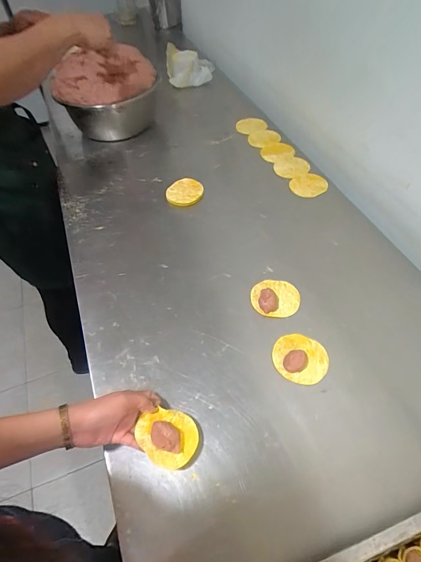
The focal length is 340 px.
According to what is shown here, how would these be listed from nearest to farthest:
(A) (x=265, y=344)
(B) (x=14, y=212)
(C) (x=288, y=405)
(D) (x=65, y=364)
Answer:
(C) (x=288, y=405), (A) (x=265, y=344), (B) (x=14, y=212), (D) (x=65, y=364)

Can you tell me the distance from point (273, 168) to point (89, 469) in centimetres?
112.2

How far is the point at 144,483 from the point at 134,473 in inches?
0.75

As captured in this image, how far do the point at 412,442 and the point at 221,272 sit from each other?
1.274 ft

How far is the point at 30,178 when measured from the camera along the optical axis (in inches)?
32.94

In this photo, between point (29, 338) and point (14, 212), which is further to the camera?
point (29, 338)

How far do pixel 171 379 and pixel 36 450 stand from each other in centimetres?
20.1

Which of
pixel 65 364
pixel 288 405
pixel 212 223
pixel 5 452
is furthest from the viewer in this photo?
pixel 65 364

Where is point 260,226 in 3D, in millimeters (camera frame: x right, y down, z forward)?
(104, -113, 704)

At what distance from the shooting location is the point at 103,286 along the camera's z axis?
63.3 cm

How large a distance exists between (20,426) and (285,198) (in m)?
0.63

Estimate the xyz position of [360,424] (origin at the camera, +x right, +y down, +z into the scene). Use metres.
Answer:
(0.212, 0.202, 0.478)

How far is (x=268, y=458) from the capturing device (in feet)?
1.48

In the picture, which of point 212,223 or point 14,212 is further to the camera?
point 14,212

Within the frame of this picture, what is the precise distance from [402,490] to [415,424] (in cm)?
9.4

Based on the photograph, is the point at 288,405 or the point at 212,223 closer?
the point at 288,405

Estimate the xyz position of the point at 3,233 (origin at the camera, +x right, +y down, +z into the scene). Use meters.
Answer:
(-0.517, -0.119, 0.843)

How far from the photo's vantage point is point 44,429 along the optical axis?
38.2 cm

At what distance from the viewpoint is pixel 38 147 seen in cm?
82.0

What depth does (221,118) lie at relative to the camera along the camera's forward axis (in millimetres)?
973

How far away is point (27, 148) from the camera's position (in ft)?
2.62

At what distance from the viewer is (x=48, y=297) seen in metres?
1.02

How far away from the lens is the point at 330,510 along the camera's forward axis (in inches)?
16.37
